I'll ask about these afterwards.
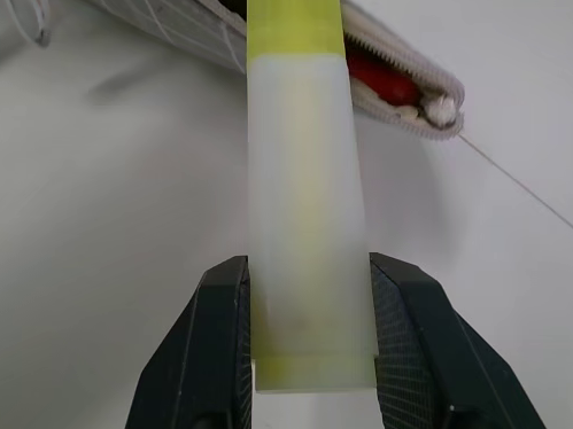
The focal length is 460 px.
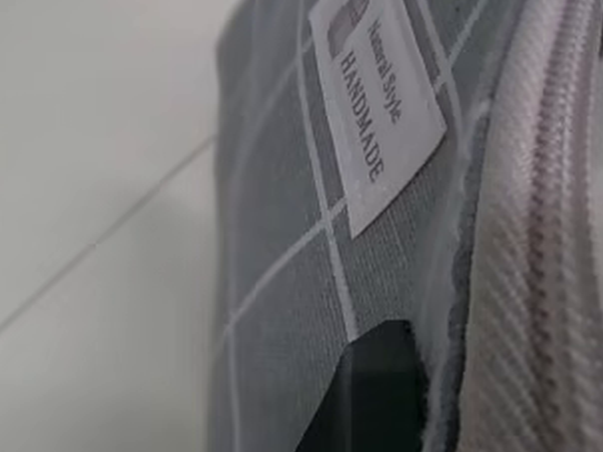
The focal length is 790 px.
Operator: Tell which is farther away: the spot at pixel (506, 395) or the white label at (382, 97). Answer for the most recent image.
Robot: white label at (382, 97)
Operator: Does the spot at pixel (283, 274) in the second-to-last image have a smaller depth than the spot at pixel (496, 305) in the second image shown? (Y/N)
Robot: N.
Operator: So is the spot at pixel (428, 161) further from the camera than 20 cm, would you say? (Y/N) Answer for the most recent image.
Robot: N.
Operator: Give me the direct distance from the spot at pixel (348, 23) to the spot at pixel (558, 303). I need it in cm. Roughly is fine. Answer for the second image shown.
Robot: 9
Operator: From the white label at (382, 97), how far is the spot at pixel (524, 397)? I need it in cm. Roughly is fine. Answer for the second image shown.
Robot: 7
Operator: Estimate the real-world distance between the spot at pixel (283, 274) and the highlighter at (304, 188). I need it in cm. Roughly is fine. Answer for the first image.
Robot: 2
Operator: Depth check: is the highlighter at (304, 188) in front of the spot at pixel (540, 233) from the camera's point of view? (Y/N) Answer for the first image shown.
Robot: Y.
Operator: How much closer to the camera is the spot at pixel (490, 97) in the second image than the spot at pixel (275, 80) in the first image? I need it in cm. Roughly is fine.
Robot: 2
